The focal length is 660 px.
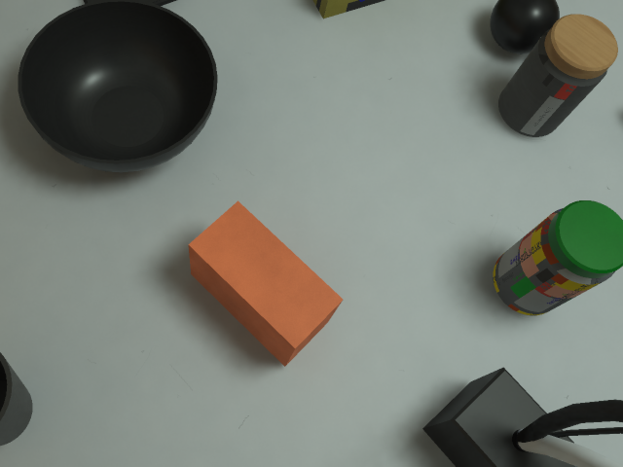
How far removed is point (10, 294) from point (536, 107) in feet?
1.580

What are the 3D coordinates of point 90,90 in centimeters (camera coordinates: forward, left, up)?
(59.5, 20.2, 13.0)

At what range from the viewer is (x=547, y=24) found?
2.084 feet

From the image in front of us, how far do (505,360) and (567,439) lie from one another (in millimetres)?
99

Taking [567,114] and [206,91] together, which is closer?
[206,91]

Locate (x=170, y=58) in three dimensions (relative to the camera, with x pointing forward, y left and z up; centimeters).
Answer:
(59.9, 12.9, 16.0)

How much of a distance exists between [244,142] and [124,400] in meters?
0.249

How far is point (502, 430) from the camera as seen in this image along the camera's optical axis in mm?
469

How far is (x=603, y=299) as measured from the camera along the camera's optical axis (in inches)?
23.50

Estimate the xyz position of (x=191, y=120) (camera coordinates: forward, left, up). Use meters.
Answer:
(0.584, 0.107, 0.101)

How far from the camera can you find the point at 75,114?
0.583m

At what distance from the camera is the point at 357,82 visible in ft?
2.122

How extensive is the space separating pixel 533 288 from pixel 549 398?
3.93 inches

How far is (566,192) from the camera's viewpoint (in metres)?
0.633

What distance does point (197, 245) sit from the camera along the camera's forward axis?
0.487m

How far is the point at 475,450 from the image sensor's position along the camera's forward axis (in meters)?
0.467

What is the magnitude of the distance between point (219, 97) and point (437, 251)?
0.247m

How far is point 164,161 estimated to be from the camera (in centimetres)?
53.5

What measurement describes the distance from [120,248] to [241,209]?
122mm
